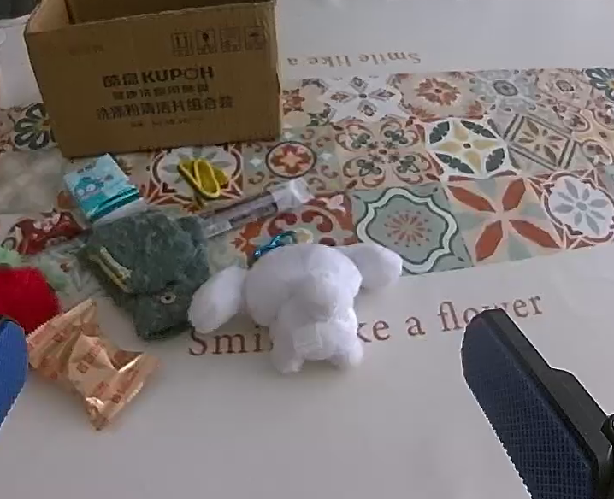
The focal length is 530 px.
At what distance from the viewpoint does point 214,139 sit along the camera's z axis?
1.681ft

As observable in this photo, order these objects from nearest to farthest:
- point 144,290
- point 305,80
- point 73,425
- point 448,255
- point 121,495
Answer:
point 121,495 → point 73,425 → point 144,290 → point 448,255 → point 305,80

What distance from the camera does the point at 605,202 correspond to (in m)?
0.47

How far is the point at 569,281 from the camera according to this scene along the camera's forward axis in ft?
1.35

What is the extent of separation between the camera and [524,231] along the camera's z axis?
446 millimetres

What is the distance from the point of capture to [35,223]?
449 millimetres

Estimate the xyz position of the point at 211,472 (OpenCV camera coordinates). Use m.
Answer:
(-0.057, 0.147, 0.318)

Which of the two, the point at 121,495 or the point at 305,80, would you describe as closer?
the point at 121,495

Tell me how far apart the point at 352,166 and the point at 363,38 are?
264 millimetres

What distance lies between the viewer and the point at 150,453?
324mm

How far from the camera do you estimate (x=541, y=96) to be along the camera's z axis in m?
0.58

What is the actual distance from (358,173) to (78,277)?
27.1 centimetres

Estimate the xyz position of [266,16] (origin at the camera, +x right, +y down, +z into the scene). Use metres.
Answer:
(-0.032, -0.196, 0.415)

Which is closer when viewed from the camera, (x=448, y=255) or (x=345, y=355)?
(x=345, y=355)

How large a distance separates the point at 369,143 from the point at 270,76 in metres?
0.12

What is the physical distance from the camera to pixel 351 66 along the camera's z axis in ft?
2.03

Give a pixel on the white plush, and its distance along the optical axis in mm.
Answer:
(304, 302), 339 mm

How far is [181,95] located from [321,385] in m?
0.29
